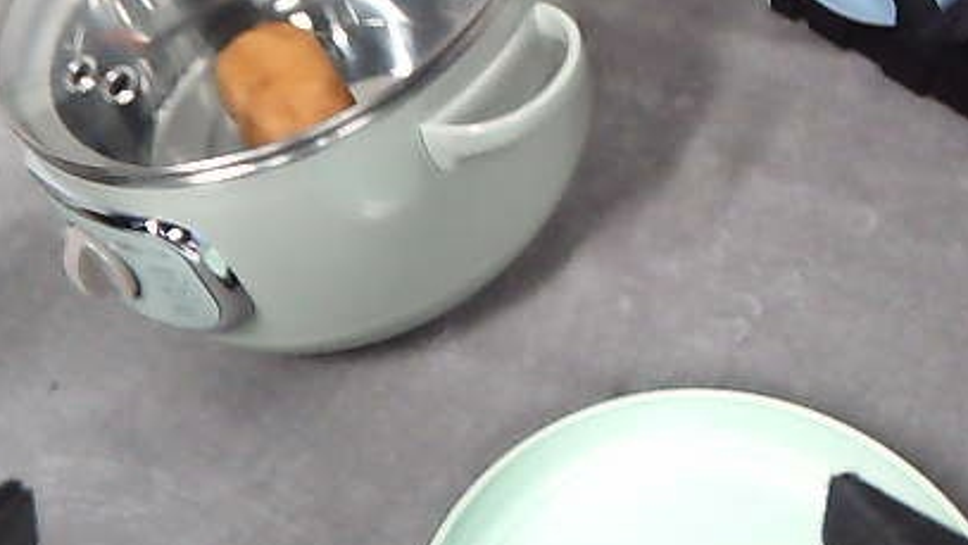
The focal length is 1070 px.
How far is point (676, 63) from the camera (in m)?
0.539
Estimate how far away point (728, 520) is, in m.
0.387
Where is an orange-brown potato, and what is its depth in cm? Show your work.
Pixel: (279, 79)
Opposite edges: (226, 108), (326, 53)
Size in the image = √((326 − 226)² + (108 − 53)²) = 114 px
Actual size ≈ 5.1 cm
Depth = focal length × actual size ÷ size in the image = 1070 × 5.1 ÷ 114 = 47.9 cm
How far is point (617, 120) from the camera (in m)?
0.527
